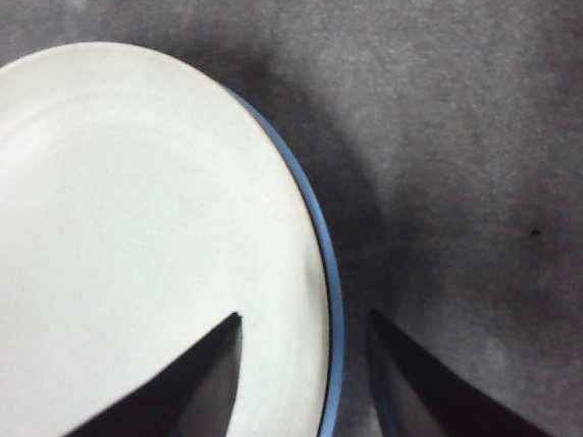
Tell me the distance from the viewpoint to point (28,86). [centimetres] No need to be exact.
about 19 cm

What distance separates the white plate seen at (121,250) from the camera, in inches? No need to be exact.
about 7 in

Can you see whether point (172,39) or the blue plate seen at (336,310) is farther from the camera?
point (172,39)

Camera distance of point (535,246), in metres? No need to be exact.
about 0.14 m

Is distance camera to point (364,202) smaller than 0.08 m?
no

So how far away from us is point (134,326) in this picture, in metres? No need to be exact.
about 0.18 m

